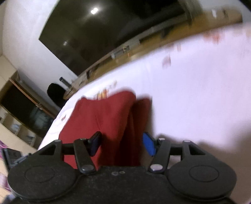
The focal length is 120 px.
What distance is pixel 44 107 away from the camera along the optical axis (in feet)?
7.70

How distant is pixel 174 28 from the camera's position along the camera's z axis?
57.9 cm

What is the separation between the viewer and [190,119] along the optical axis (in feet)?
0.45

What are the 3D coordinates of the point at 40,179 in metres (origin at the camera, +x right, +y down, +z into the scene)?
(-0.040, 0.036, 0.037)

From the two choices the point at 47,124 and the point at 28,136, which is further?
the point at 47,124

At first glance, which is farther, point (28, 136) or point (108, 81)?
point (28, 136)

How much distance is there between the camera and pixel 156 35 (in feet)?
2.21

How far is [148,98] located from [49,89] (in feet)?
7.47

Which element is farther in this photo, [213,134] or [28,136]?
[28,136]

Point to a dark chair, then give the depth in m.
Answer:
(55, 94), 1.939 m

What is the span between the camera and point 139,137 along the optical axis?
164 millimetres

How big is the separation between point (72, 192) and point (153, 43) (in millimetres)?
753

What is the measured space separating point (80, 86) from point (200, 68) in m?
1.14

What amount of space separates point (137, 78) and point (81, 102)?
16.9cm

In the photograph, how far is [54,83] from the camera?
1853 mm

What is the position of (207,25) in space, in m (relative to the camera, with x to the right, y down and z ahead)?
(0.452, -0.430, 0.384)

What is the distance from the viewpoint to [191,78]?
175mm

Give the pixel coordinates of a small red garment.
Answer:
[100,116]

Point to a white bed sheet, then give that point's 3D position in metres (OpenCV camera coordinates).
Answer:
(196, 102), at (0.106, -0.005, 0.145)

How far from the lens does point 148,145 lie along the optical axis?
110 millimetres
